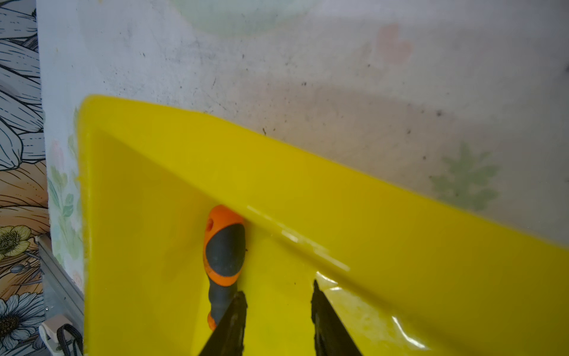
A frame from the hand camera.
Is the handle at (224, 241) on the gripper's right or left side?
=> left
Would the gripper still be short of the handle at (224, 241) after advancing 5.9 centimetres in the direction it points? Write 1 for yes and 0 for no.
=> 0
